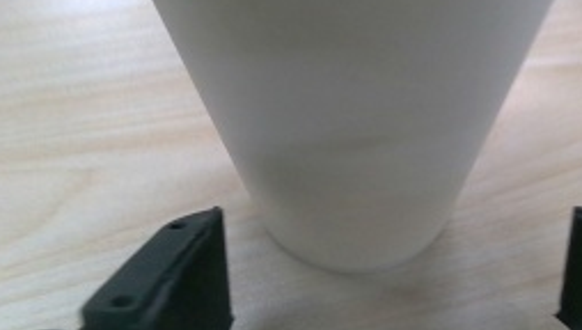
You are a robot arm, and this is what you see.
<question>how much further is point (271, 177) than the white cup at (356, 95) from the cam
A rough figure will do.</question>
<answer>27 millimeters</answer>
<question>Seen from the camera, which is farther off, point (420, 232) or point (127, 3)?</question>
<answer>Point (127, 3)</answer>
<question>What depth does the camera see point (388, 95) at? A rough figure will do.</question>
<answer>71 millimeters</answer>
